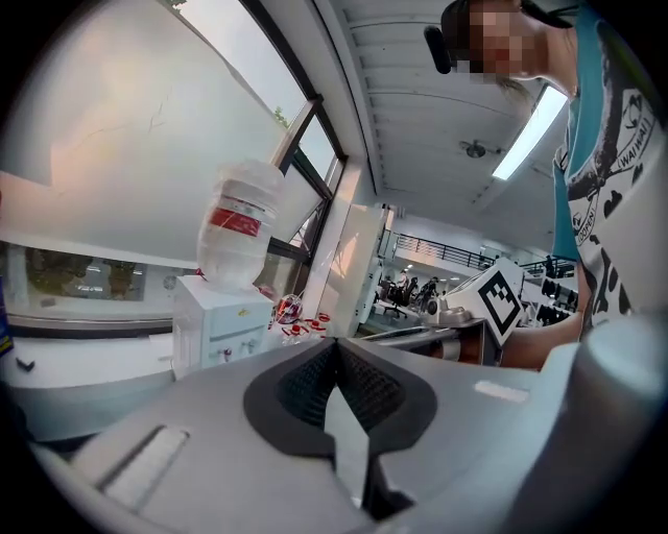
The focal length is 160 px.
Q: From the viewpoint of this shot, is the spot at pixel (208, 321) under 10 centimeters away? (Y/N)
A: N
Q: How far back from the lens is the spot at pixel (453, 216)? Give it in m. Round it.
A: 2.92 meters
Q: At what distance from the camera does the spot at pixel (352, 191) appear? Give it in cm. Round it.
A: 185 centimeters
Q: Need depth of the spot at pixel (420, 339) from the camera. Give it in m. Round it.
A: 0.12 meters
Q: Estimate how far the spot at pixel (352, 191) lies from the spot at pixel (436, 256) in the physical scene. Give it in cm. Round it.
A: 561 centimeters
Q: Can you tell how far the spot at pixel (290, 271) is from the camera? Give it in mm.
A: 1936 millimeters
